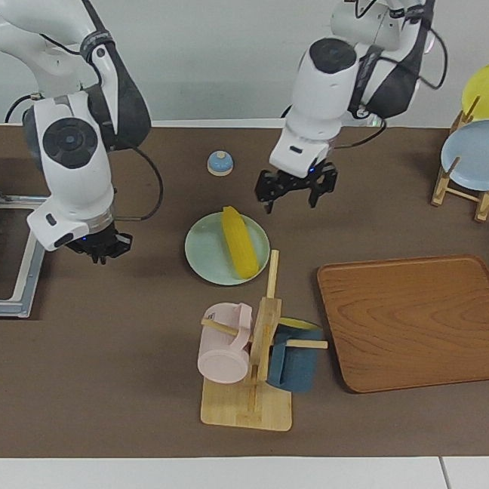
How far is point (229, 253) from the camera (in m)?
1.00
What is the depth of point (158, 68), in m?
1.83
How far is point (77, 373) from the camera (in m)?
0.86
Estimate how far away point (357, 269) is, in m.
0.99
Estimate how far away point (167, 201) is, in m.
1.10
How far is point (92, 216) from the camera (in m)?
0.67
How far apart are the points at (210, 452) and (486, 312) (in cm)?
61.9
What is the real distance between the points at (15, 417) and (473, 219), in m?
1.05
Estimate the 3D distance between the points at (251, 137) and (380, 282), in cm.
49.6
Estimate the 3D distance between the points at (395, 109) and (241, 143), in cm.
53.7
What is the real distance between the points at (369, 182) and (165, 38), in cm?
98.5
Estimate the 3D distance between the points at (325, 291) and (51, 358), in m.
0.56
